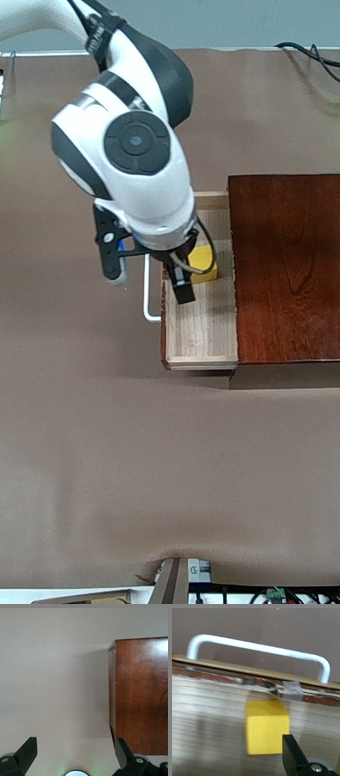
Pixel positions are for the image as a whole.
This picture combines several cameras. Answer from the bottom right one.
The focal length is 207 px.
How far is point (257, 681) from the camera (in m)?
0.213
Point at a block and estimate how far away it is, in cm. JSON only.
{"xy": [267, 727], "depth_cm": 22.8}
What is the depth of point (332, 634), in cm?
37.7
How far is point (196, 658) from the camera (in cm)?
23.0
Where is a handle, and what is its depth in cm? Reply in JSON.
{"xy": [258, 649], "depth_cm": 22.9}
